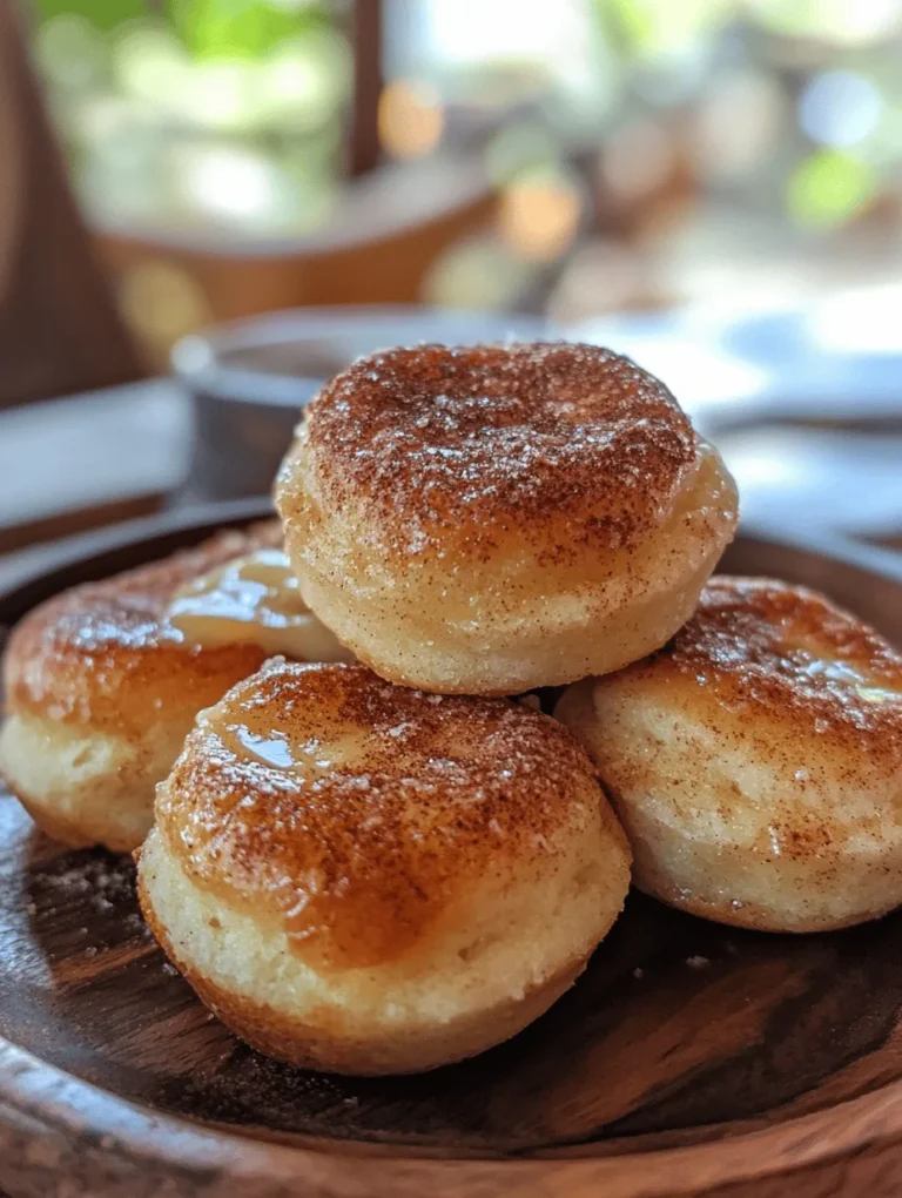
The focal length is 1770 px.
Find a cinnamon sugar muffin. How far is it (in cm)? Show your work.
Position in the image: (379, 867)
Edges: (142, 849), (627, 882)
Size in the image = √((627 - 142)² + (882 - 849)²) = 486 px
Actual size ≈ 6.8 cm
Depth = focal length × actual size / size in the image = 1770 × 6.8 / 486 = 24.8 cm
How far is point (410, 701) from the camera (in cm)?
26.3
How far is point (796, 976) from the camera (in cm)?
25.8
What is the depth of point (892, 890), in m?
0.261
